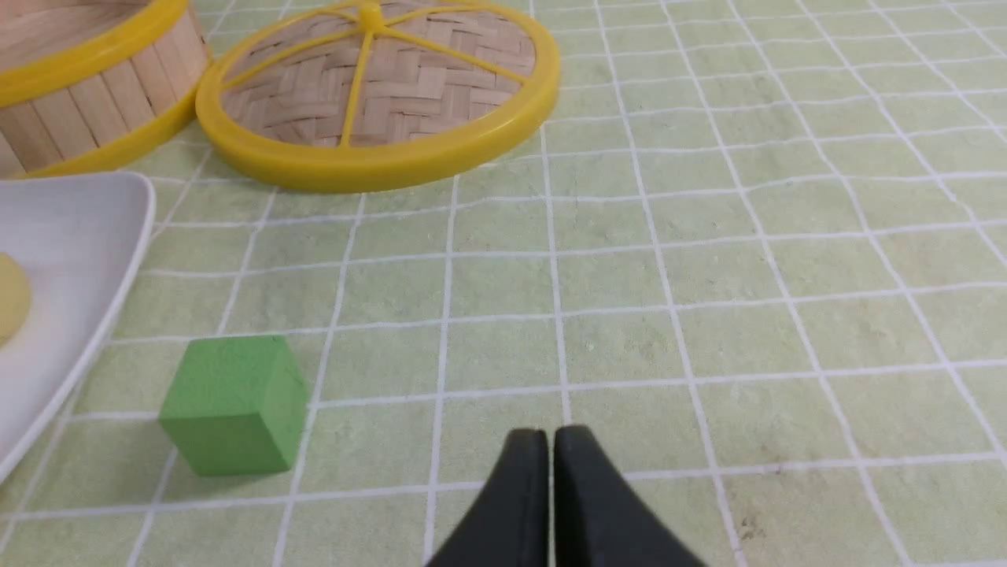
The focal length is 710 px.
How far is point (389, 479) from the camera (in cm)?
24.8
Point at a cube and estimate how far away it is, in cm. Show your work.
Position in the image: (236, 402)
Endpoints: (161, 410), (307, 402)
Size in pixels = sqrt((307 - 161)^2 + (410 - 402)^2) = 146 px
Actual size ≈ 5.0 cm
Distance from the camera = focal length * actual size / size in pixels = 710 * 5.0 / 146 = 24.3 cm
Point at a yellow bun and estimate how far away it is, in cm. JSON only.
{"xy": [16, 288], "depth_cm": 30.0}
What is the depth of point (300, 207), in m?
0.371
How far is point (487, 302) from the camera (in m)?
0.311
